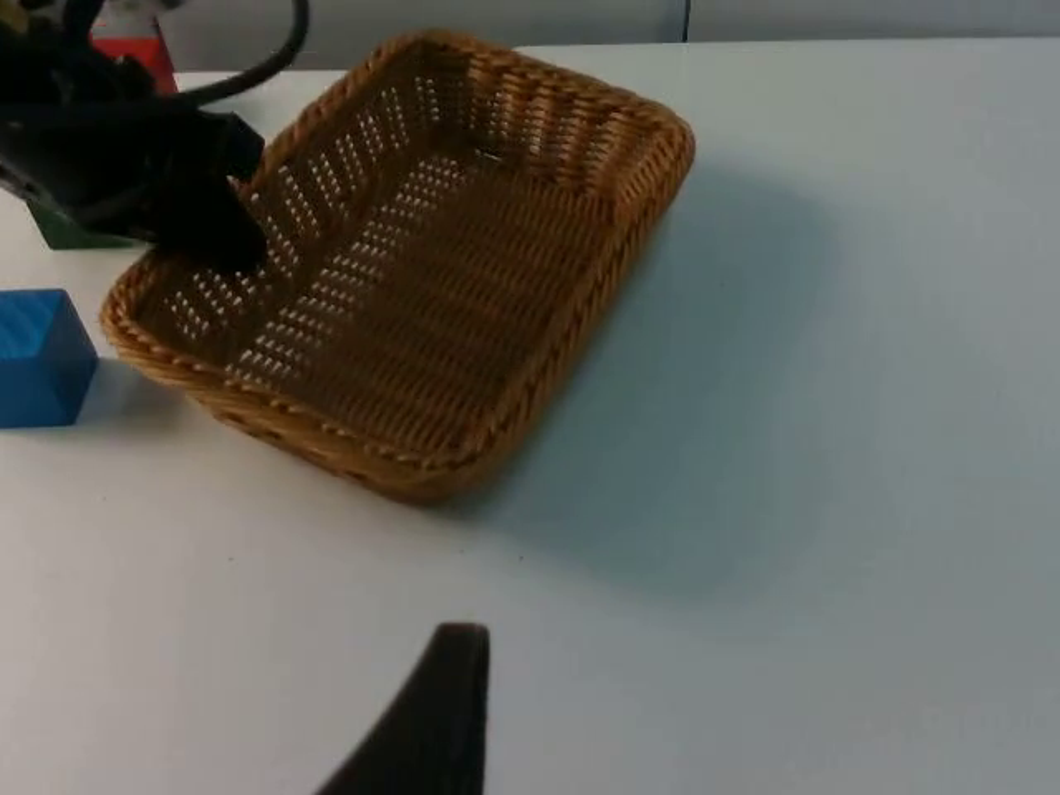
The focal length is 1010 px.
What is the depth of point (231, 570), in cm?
46.0
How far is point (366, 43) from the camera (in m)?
0.794
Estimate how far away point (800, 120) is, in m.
0.683
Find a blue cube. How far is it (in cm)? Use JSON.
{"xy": [38, 355], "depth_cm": 48.5}
